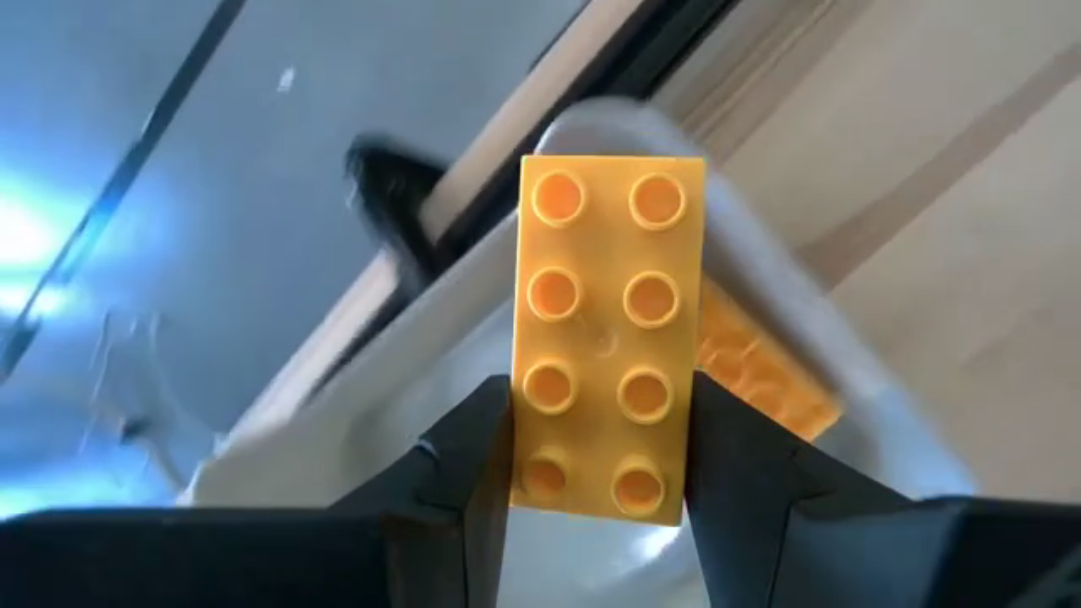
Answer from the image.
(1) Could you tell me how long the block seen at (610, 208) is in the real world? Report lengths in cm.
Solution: 6.0 cm
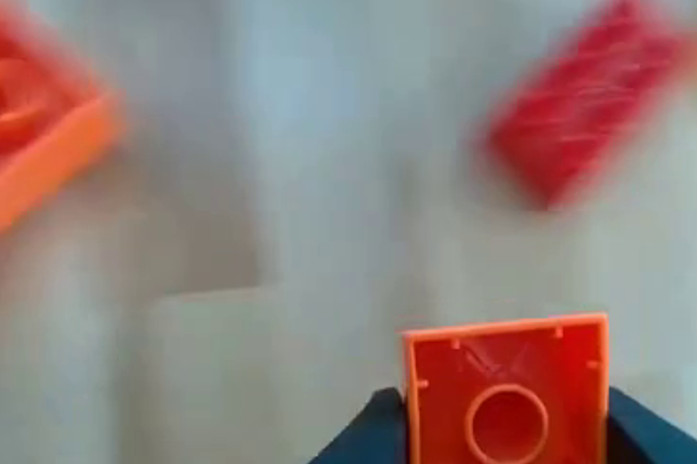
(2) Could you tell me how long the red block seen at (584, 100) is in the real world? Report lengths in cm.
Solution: 6.6 cm
